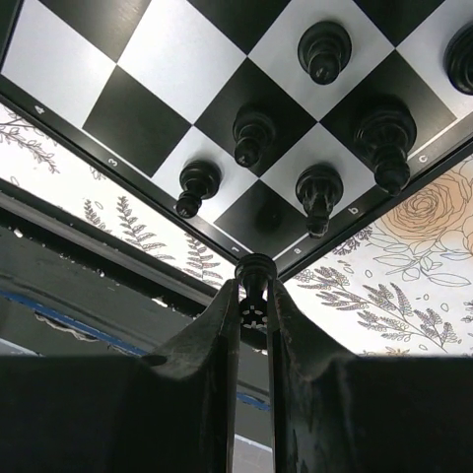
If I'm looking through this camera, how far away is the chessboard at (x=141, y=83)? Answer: That's 131 millimeters.
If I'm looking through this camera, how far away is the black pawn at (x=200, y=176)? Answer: That's 145 millimeters.
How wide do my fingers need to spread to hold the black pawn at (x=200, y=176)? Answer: roughly 13 millimeters
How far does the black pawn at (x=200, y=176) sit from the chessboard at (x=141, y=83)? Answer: Just about 38 millimeters.
